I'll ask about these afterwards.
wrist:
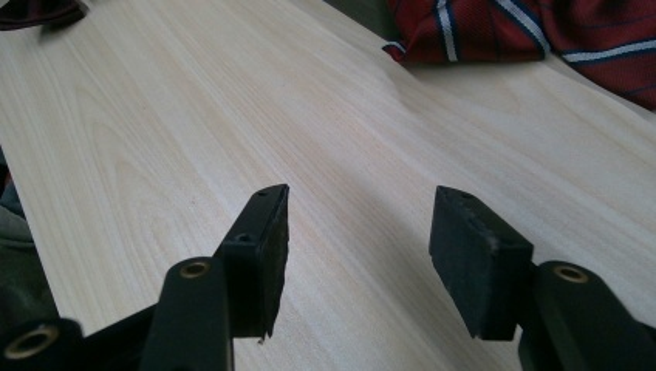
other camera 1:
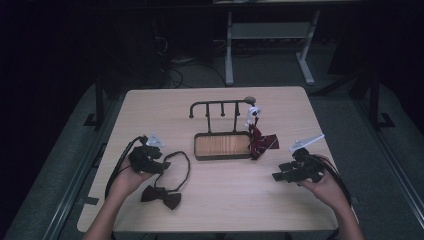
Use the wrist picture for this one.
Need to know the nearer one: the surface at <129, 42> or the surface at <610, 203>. the surface at <610, 203>
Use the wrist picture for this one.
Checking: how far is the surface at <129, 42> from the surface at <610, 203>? 29.7cm
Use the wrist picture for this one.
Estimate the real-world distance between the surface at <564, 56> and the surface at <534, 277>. 12.4cm
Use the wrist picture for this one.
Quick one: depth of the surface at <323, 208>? 15.9cm
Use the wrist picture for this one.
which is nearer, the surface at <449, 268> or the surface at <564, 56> the surface at <449, 268>
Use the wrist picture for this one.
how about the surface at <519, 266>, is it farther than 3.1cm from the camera yep
